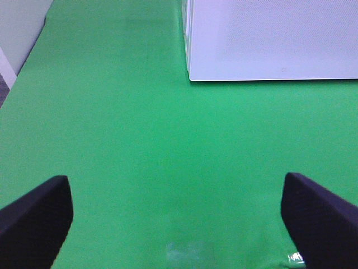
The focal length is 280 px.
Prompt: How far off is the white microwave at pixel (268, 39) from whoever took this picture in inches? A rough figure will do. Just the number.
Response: 19

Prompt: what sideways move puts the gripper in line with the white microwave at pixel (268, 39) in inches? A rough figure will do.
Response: right: 7

